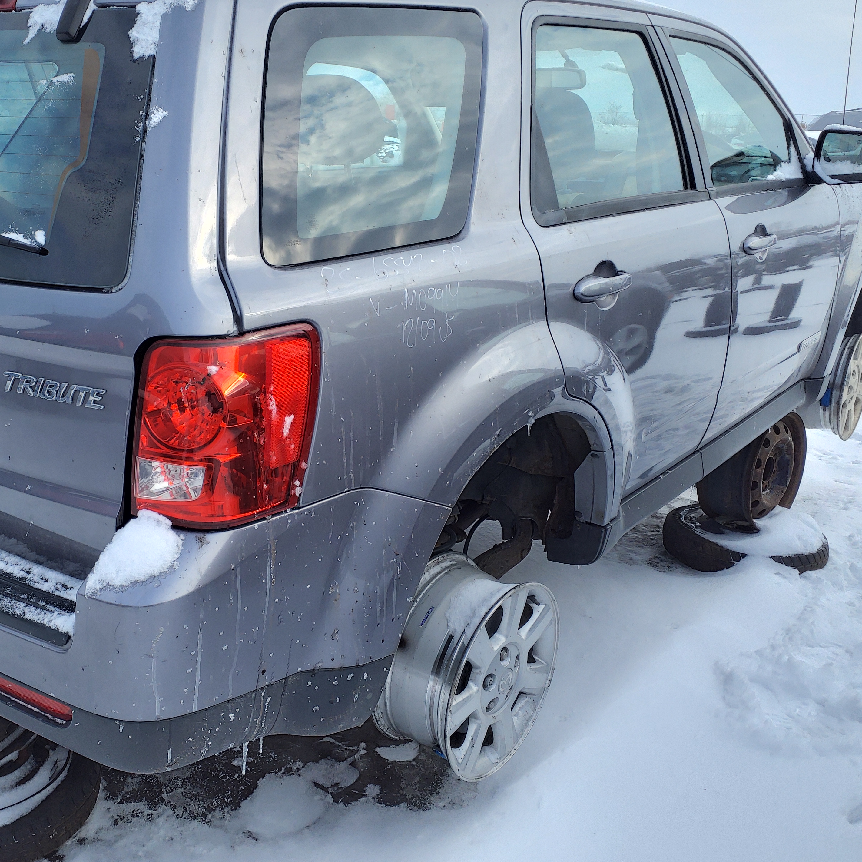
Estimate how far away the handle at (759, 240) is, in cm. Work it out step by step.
Edges: (764, 225), (745, 254)
Real span ≈ 10.0 cm
Span in pixels = √((764 - 745)² + (254 - 225)²) = 35 px
Focal length ≈ 940 px
Depth = focal length · real span / span in pixels = 940 · 10.0 / 35 = 268.6 cm
